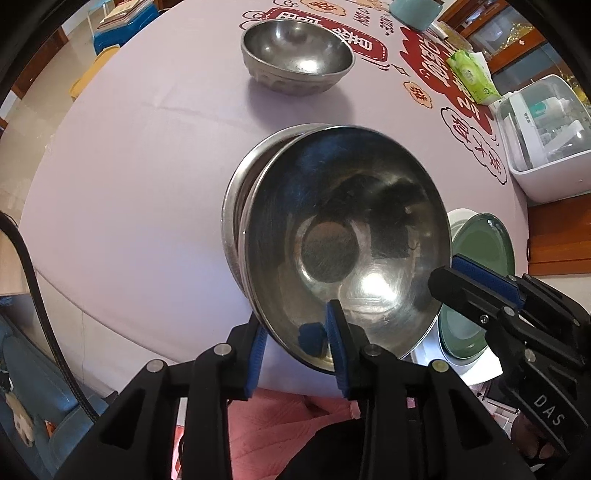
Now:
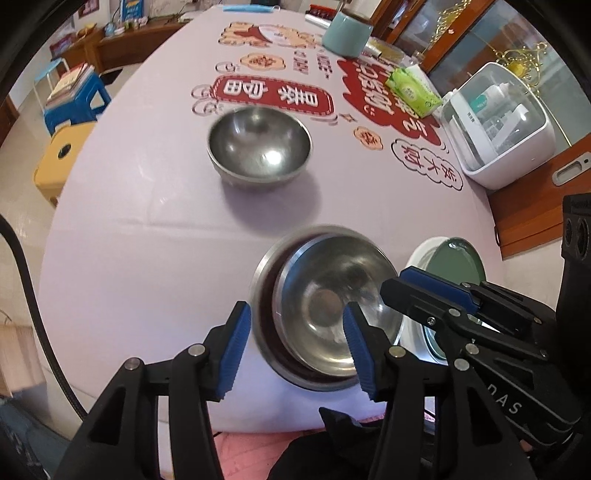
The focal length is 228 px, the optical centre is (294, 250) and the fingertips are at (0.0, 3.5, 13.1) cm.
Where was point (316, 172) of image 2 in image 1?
[354, 101]
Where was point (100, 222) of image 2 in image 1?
[114, 103]
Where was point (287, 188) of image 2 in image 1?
[319, 102]
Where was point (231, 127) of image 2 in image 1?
[272, 33]
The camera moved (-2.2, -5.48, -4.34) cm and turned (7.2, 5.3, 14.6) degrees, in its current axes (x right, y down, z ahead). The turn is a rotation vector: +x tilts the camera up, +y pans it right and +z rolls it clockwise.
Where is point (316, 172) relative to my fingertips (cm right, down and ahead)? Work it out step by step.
Same point in image 1: (354, 101)
Lens distortion: too large to triangulate
Depth ≈ 28.5 cm
Right of the camera ≈ 3.0 cm
Down from the camera ≈ -10.2 cm
From the fingertips = (right, down, depth) − fingertips = (3.0, -10.2, 28.5) − (0.0, 3.5, 13.1) = (3.0, -13.7, 15.4) cm
Between the fingers? no
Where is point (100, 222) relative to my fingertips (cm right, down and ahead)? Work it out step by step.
Same point in image 1: (114, 103)
Lens distortion: too large to triangulate
Depth ≈ 19.3 cm
Right of the camera ≈ -22.8 cm
Down from the camera ≈ -3.4 cm
From the fingertips = (right, down, depth) − fingertips = (-22.8, -3.4, 19.3) − (0.0, 3.5, 13.1) = (-22.8, -6.9, 6.2) cm
Between the fingers? no
